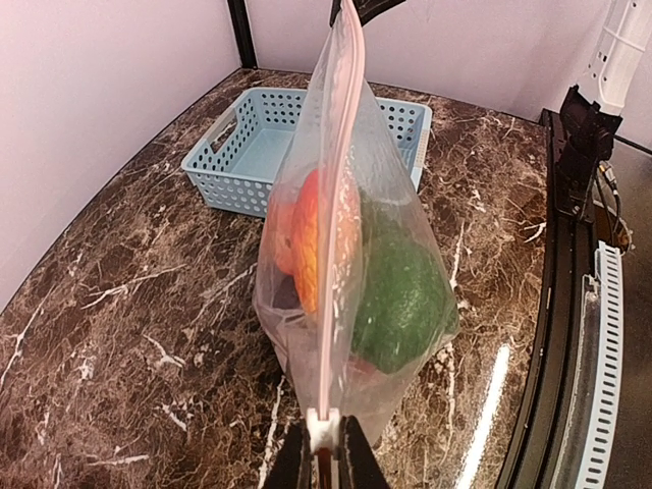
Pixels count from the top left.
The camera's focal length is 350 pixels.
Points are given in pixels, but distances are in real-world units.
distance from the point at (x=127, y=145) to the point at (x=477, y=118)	67 centimeters
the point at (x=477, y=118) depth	57 centimeters
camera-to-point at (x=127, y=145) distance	61 centimeters
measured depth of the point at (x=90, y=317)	39 centimeters
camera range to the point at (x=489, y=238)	41 centimeters
